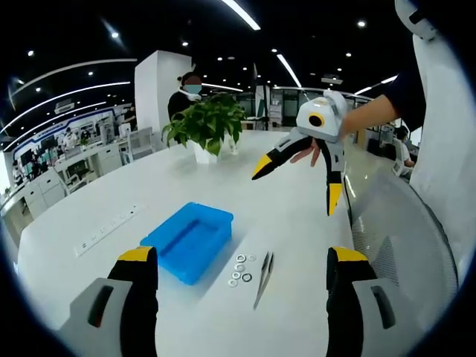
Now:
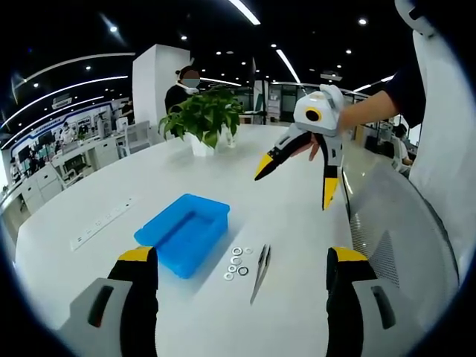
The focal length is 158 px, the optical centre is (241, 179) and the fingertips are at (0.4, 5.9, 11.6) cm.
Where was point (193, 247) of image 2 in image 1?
[197, 255]
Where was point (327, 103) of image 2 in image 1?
[330, 109]
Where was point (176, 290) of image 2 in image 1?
[181, 295]
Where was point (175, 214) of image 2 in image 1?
[180, 222]
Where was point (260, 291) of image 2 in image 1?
[263, 297]
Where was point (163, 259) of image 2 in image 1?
[167, 266]
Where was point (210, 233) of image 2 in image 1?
[214, 241]
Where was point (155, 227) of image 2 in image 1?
[160, 235]
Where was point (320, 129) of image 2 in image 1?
[322, 134]
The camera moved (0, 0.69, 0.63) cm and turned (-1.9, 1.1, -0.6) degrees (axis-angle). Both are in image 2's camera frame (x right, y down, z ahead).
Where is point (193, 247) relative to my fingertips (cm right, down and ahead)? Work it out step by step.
Match in image 1: (197, 255)
Lens distortion: too large to triangulate
Depth ≈ 21.4 cm
Right of the camera ≈ -7.3 cm
Down from the camera ≈ 10.3 cm
Offset = (right, down, depth) − fingertips = (-7.3, 10.3, 21.4) − (0.4, 5.9, 11.6) = (-7.7, 4.4, 9.8) cm
Between the fingers? no
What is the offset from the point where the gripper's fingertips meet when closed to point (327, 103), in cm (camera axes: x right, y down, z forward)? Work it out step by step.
Match in image 1: (330, 109)
Lens distortion: too large to triangulate
Depth ≈ 19.4 cm
Right of the camera ≈ 13.2 cm
Down from the camera ≈ -11.7 cm
Offset = (right, down, depth) − fingertips = (13.2, -11.7, 19.4) − (0.4, 5.9, 11.6) = (12.8, -17.6, 7.8) cm
Between the fingers? no
